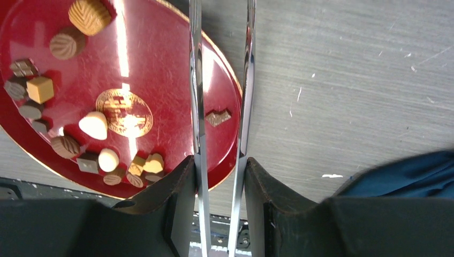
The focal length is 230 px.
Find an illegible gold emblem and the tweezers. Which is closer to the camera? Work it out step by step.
Illegible gold emblem: at (123, 107), depth: about 27.8 cm
Tweezers: at (196, 83), depth: about 11.4 cm
Depths: 11.4 < 27.8
Closer: tweezers
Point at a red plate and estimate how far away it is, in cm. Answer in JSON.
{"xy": [131, 63], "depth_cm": 24.3}
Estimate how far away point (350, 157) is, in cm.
30.8
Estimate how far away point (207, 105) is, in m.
0.269
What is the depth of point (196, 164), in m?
0.130
